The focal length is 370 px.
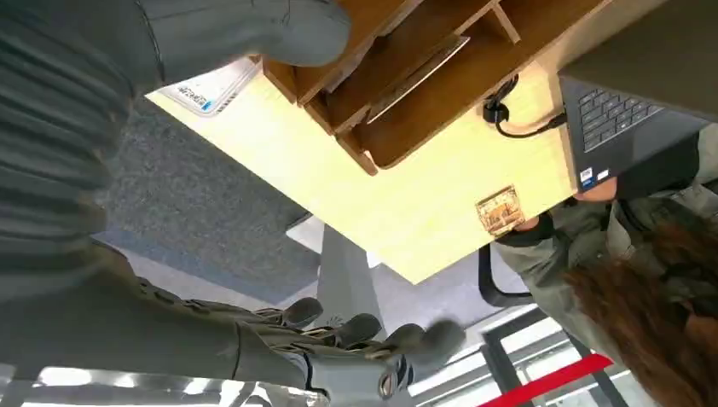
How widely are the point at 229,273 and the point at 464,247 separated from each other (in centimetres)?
140.0

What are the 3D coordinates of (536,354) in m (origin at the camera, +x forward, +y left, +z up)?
(2.515, -1.223, -1.040)

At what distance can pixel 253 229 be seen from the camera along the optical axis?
59.97 inches

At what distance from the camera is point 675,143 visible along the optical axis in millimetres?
502

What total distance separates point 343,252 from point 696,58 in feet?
3.815

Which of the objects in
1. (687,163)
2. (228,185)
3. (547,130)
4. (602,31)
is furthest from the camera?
(228,185)

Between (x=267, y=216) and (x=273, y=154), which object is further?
(x=267, y=216)

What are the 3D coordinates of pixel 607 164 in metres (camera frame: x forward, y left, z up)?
(0.468, -0.317, 0.050)

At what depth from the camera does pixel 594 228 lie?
701mm

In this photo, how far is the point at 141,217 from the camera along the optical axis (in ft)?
4.483

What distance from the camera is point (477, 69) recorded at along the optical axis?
0.636ft

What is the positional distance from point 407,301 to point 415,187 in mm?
1903

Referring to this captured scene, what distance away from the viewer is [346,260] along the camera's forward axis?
4.308ft

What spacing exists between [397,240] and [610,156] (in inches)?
11.24

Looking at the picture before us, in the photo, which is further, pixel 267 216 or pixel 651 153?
pixel 267 216

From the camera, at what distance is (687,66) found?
24.0cm

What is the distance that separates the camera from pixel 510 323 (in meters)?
2.541

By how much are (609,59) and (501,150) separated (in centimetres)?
14.0

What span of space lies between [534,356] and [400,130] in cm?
280.9

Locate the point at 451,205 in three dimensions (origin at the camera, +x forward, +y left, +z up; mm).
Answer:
(479, -120, -2)

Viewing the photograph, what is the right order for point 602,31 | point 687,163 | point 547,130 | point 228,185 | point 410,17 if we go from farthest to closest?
point 228,185, point 687,163, point 547,130, point 602,31, point 410,17

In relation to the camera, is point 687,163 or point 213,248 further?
point 213,248

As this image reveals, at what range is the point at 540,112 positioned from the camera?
388mm
